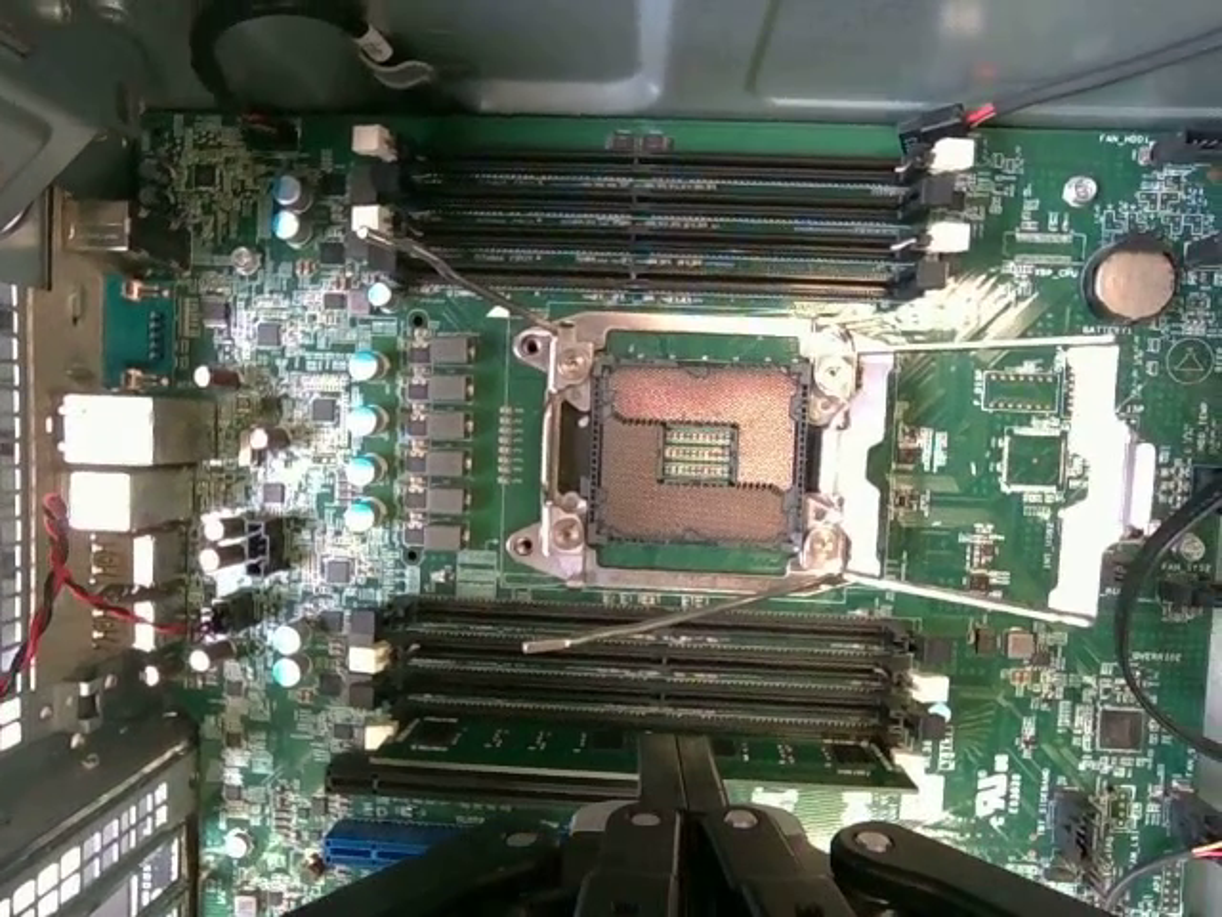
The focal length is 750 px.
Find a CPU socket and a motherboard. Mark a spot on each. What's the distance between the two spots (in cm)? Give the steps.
CPU socket: pixel (711, 440), depth: about 20.8 cm
Motherboard: pixel (829, 373), depth: about 20.3 cm
Difference in the image plane: about 3.6 cm
Depth difference = 20.8 - 20.3 = 0.5 cm
Total distance = sqrt(difference in the image plane^2 + depth difference^2) = sqrt(3.6^2 + 0.5^2) = 3.6 cm
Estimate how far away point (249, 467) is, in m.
0.22
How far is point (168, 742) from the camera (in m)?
0.21
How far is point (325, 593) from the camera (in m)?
0.22
